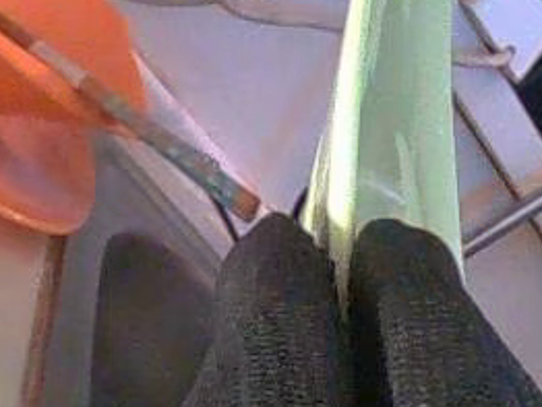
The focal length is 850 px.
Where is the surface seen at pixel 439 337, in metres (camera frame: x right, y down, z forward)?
(0.014, 0.011, 0.070)

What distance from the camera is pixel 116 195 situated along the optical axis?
1.609 feet

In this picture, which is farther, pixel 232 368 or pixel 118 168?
pixel 118 168

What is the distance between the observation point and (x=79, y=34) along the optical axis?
1.436 feet

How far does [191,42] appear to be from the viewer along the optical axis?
1.921 ft

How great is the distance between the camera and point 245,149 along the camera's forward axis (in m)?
0.631

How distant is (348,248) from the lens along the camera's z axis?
9.4 cm

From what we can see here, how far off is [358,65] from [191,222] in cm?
46.6

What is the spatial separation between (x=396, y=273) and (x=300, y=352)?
0.052 ft

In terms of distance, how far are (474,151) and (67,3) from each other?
353mm

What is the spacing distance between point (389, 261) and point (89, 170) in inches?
14.61

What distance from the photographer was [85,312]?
36.7 centimetres

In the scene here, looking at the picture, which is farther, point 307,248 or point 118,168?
point 118,168

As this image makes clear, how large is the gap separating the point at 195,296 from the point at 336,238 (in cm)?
46.6

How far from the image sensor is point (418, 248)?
85 millimetres

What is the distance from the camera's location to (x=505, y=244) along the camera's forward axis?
27.81 inches

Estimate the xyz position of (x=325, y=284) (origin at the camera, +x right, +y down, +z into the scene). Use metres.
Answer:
(0.005, 0.008, 0.080)

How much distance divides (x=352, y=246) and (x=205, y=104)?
0.523m

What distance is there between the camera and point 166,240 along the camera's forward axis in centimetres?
52.6

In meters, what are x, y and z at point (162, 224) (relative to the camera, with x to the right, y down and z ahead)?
(-0.069, 0.014, 0.531)
